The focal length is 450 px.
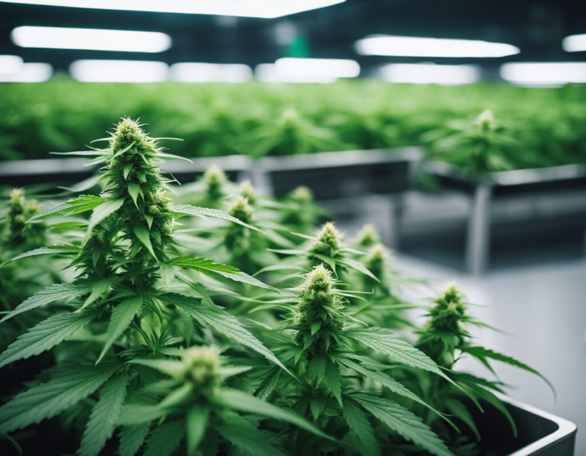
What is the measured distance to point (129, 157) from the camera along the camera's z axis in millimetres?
580

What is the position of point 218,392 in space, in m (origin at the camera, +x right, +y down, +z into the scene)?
(-0.07, 0.16, 0.44)

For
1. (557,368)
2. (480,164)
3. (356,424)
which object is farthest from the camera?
(480,164)

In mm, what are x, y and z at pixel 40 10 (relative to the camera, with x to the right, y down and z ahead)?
(-1815, -1568, 3236)

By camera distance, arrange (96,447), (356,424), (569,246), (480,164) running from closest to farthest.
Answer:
(96,447) → (356,424) → (480,164) → (569,246)

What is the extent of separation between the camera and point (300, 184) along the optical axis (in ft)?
6.43

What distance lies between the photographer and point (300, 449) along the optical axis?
0.62m

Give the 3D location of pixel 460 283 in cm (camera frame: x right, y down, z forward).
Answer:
(75, 25, 201)

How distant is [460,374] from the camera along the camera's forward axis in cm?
74

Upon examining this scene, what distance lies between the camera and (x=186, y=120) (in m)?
2.15

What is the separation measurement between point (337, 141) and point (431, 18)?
7.59 feet

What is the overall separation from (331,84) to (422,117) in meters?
1.89

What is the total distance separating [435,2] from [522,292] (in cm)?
249

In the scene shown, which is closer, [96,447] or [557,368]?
[96,447]

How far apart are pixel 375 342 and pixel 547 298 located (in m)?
1.70

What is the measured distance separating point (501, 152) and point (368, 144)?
0.65 meters

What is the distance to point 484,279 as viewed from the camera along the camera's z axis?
220 cm

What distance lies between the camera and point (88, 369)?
1.94 ft

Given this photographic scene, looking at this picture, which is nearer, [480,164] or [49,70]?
[480,164]

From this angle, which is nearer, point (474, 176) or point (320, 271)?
point (320, 271)

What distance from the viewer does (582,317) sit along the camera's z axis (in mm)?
1790

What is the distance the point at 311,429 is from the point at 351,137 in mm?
2055

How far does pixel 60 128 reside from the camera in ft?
7.04
